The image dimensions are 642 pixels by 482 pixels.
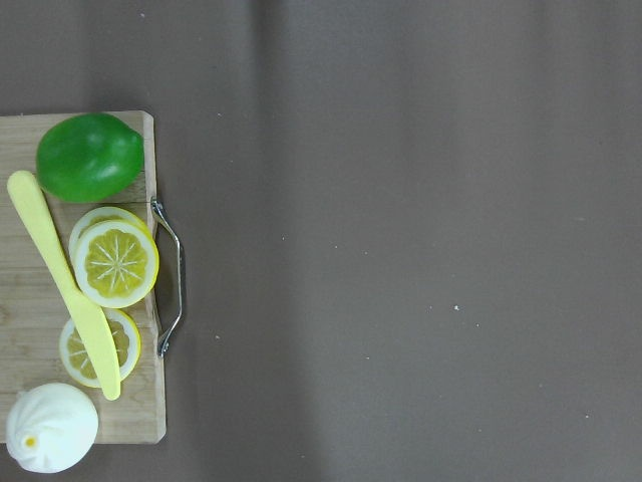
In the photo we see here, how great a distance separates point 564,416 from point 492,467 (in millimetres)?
64

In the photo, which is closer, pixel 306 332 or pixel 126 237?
pixel 126 237

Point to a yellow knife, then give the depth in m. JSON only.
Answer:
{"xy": [61, 280], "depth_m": 0.323}

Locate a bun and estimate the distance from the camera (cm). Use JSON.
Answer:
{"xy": [50, 430], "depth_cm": 30.2}

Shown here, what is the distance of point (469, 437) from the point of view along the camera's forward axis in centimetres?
34.0

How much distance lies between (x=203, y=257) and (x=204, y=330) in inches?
2.15

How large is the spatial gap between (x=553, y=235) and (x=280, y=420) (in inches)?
9.47

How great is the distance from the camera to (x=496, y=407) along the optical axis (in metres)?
0.339

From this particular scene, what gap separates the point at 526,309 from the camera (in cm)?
33.5

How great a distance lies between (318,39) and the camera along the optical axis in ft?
1.098

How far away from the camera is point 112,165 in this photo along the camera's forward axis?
0.289 metres

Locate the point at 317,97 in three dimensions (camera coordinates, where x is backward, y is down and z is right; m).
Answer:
(-0.336, -0.103, -0.003)

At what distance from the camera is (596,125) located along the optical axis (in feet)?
1.078

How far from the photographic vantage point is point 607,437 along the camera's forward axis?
1.102ft

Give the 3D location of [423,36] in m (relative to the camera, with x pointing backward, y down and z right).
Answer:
(-0.331, -0.145, 0.073)

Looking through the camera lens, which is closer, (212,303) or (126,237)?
(126,237)

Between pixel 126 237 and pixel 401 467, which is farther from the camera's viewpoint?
pixel 401 467

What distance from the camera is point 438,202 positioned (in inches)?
13.19

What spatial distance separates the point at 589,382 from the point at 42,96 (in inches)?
17.84
